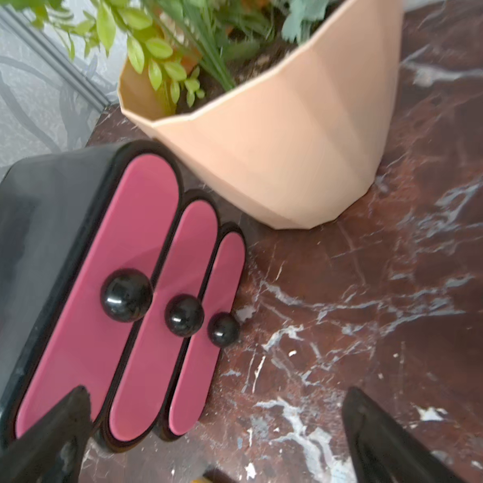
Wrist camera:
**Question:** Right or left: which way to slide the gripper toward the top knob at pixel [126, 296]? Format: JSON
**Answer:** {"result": "left"}

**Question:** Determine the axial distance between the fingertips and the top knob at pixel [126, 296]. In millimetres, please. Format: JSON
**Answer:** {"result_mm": 64}

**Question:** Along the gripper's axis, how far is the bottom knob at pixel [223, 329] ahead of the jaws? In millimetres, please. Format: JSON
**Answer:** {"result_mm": 121}

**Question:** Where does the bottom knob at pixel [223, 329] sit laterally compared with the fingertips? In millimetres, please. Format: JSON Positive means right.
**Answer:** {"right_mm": 7}

